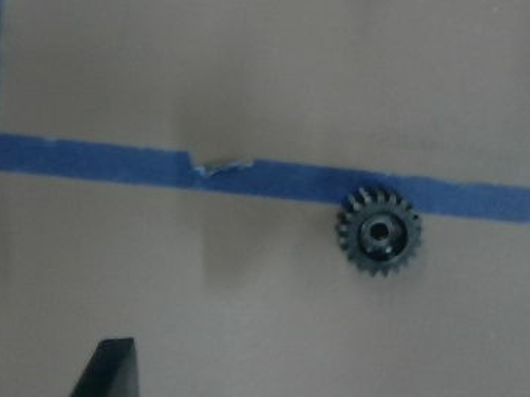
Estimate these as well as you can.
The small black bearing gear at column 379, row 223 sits 1.3 inches from the gripper's fingertips.
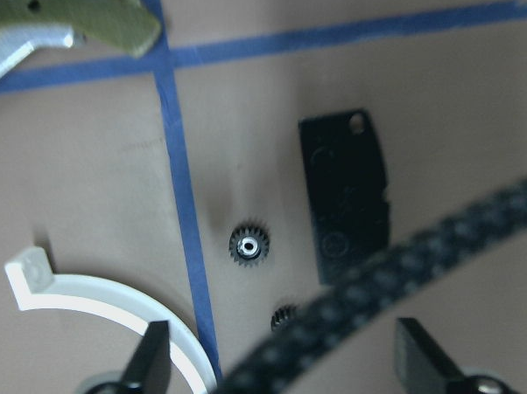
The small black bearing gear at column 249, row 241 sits 2.5 inches from the gripper's fingertips.
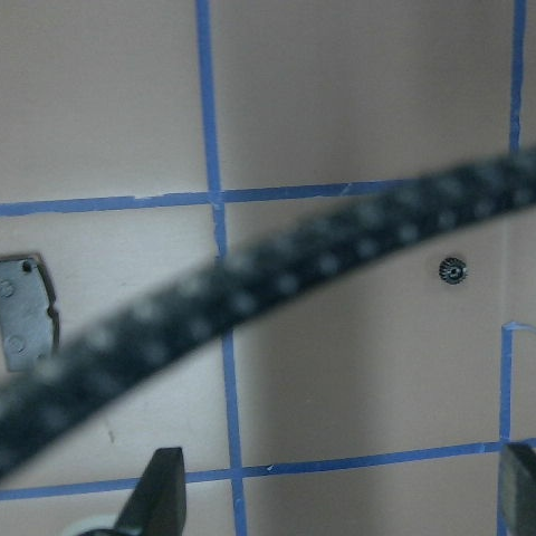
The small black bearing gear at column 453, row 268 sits 11.7 inches from the gripper's fingertips.
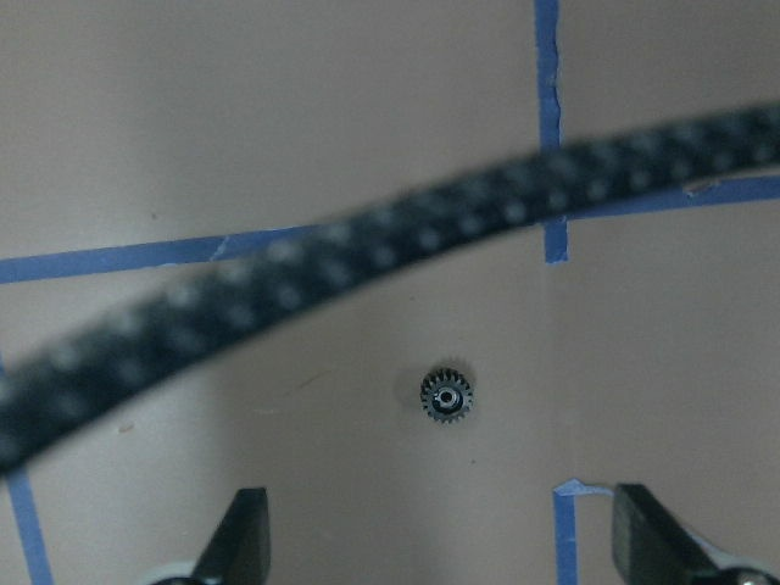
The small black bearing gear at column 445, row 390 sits 3.3 inches from the gripper's fingertips.
